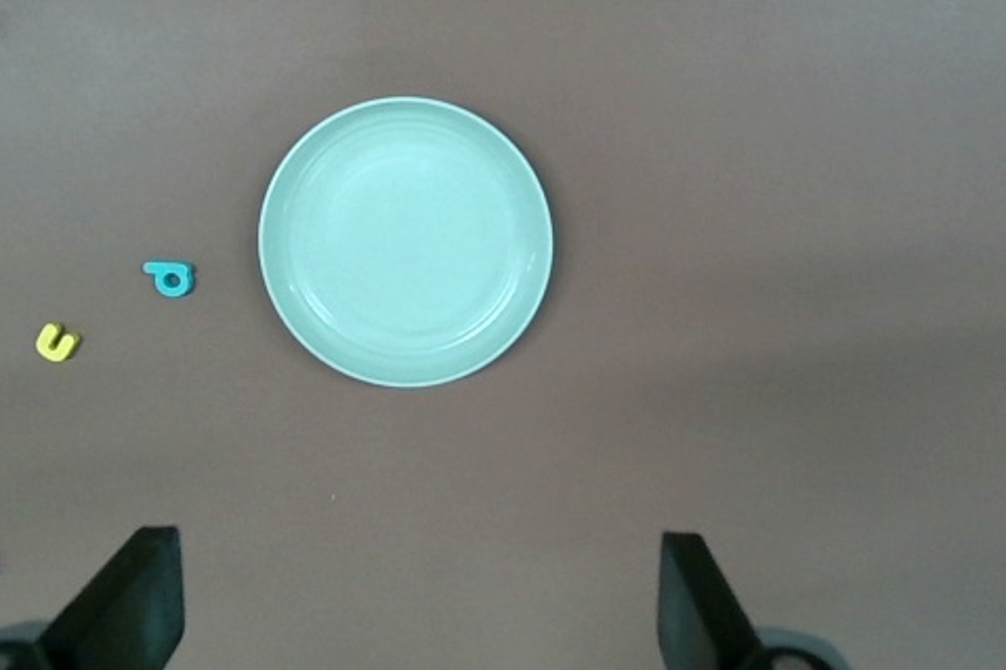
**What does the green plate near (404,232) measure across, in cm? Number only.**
19.9

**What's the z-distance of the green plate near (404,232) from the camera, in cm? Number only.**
57.2

